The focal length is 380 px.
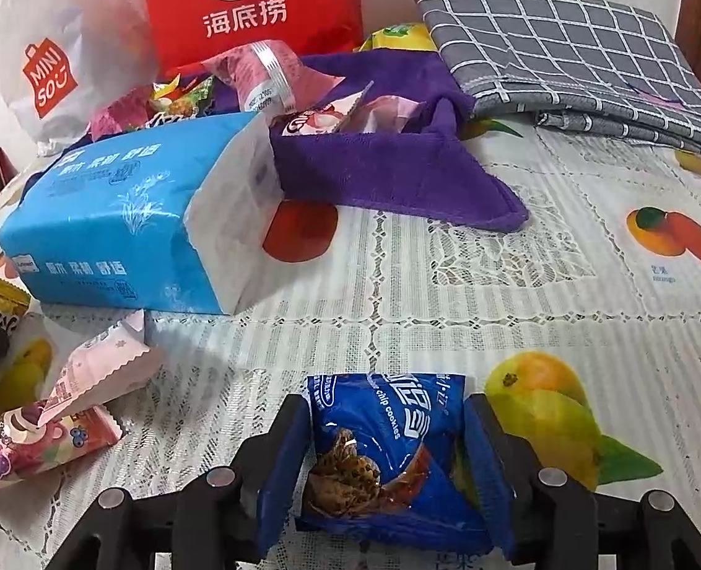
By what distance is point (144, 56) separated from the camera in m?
0.356

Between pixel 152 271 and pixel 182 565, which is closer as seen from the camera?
pixel 182 565

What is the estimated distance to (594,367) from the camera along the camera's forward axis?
0.121 meters

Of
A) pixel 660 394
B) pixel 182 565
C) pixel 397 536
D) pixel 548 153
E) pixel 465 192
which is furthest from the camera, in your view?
pixel 548 153

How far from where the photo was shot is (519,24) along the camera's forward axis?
308mm

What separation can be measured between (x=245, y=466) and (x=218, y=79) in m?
0.262

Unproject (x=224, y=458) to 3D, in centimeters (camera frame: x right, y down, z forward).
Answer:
(-4.3, 5.7, 11.3)

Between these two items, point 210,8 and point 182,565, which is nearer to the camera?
point 182,565

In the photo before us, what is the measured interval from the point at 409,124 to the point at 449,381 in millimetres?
188

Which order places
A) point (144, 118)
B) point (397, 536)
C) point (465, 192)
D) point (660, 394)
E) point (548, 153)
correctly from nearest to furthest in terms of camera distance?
point (397, 536)
point (660, 394)
point (465, 192)
point (548, 153)
point (144, 118)

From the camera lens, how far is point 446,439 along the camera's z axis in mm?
103

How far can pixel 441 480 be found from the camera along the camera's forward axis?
3.75 inches

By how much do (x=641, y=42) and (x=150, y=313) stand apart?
1.804ft

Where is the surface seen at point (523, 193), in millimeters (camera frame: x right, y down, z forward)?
(97, -53, 198)

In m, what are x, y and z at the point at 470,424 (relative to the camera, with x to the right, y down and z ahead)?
(0.034, 0.040, 0.101)

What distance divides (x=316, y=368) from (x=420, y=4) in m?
0.404

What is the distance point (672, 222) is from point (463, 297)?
163 millimetres

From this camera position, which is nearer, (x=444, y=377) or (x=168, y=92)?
(x=444, y=377)

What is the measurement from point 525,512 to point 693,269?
0.605 feet

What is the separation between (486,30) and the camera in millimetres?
304

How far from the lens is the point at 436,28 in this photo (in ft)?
0.985

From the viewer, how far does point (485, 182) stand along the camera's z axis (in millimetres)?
177

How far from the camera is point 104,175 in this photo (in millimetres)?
145
